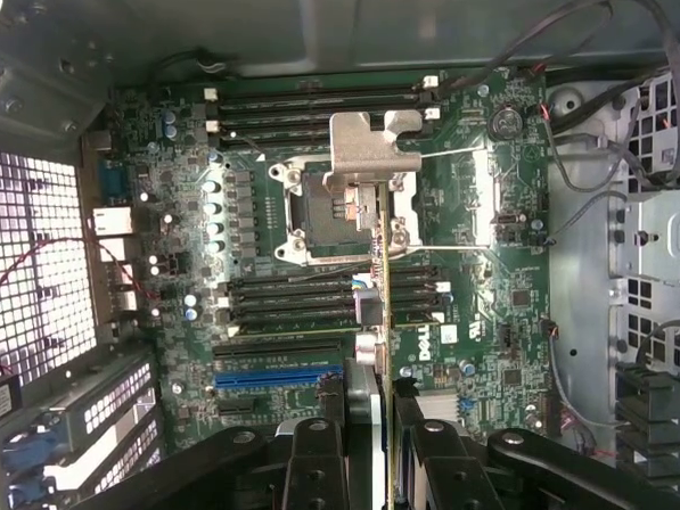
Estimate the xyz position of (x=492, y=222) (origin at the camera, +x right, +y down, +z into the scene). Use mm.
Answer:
(93, -20, 272)

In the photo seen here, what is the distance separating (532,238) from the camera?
0.32 metres

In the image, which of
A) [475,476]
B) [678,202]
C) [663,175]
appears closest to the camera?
[475,476]

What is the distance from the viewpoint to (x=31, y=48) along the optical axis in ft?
0.63

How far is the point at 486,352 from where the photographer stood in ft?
1.06

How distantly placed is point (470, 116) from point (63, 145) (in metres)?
0.25

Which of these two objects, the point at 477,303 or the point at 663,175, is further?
the point at 477,303

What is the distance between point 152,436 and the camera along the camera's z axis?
303mm

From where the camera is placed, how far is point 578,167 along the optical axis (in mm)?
326

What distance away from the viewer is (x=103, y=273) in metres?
0.29

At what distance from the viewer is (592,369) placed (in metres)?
0.34

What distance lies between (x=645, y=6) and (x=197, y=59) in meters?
0.24

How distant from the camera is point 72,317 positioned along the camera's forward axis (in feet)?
0.84

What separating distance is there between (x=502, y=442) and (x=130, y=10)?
0.765 feet

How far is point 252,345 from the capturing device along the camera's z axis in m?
0.32

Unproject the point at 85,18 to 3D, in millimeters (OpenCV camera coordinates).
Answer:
(-119, -111, 210)

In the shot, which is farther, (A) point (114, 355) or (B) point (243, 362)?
(B) point (243, 362)

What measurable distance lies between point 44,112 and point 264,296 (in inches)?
6.50

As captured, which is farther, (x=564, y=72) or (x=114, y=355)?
(x=564, y=72)

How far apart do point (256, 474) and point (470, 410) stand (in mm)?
267

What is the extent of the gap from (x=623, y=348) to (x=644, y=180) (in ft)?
0.43

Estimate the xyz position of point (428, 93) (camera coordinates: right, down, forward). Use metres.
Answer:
(0.058, -0.104, 0.291)

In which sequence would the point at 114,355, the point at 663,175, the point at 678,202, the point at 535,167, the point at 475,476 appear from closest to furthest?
1. the point at 475,476
2. the point at 678,202
3. the point at 663,175
4. the point at 114,355
5. the point at 535,167
